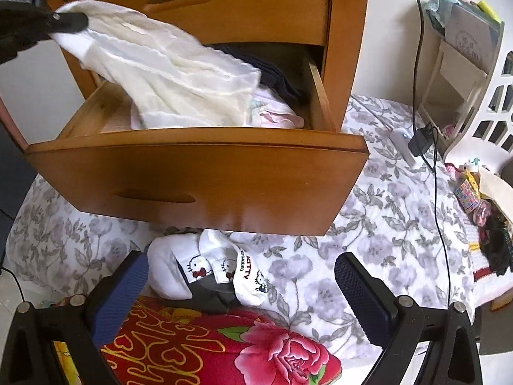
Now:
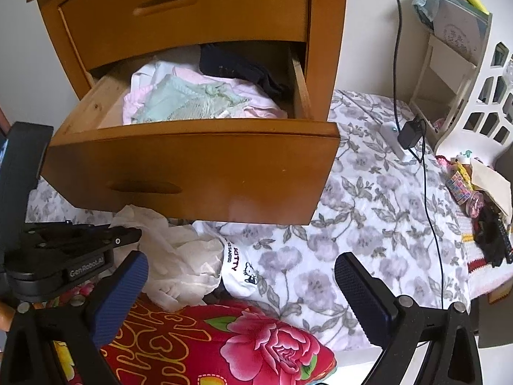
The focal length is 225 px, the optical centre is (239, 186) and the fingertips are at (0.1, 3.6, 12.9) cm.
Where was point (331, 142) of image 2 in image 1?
[359, 156]
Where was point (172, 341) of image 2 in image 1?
[185, 353]
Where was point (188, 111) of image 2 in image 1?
[200, 115]
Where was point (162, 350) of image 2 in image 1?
[176, 363]
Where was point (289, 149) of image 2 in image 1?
[315, 162]
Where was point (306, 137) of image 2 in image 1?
[332, 151]
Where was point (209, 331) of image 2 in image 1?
[223, 341]
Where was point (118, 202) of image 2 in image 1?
[125, 208]
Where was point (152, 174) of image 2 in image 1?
[162, 182]
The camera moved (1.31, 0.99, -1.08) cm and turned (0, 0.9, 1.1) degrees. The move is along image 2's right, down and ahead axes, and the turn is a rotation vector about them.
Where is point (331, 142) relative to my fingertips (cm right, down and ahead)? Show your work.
In image 1: (359, 156)
Lens distortion: too large to triangulate
Depth ≈ 15.2 cm
Right of the camera ≈ 6.7 cm
Down from the camera ≈ -3.2 cm
From the fingertips = (right, down, depth) - fingertips = (6.7, -3.2, 15.2) - (0.1, 3.6, 12.9) = (6.6, -6.8, 2.3) cm
Between the fingers? no
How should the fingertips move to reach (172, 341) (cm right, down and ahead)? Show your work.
In image 1: (185, 353)
Lens distortion: too large to triangulate
Depth ≈ 16.9 cm
Right of the camera ≈ -6.3 cm
Down from the camera ≈ 14.7 cm
From the fingertips = (right, down, depth) - fingertips = (-6.3, 14.7, 16.9) - (0.1, 3.6, 12.9) = (-6.4, 11.1, 4.0) cm
Between the fingers? no
